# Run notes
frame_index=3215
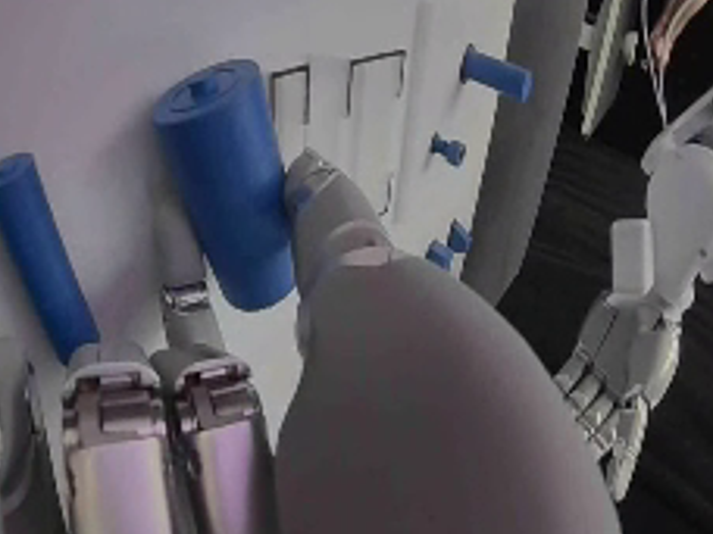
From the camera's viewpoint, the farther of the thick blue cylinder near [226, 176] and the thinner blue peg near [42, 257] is the thick blue cylinder.
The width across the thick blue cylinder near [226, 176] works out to 0.032 m.
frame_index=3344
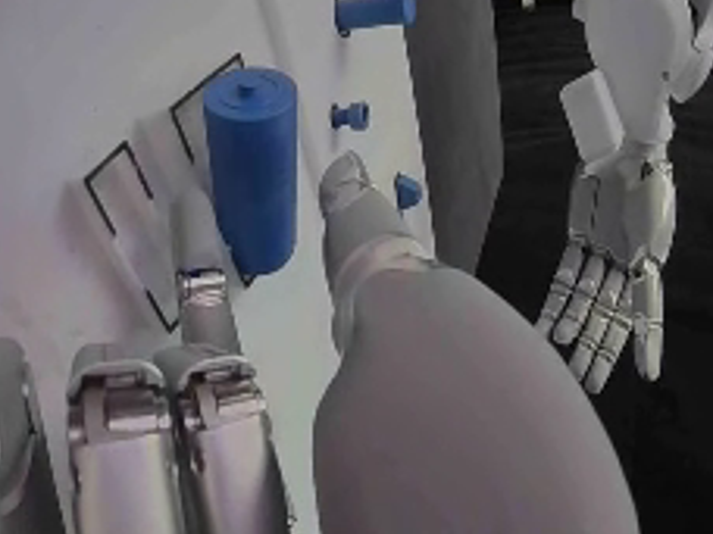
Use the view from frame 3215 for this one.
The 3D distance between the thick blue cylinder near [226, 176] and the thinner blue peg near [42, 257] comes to 0.054 m.
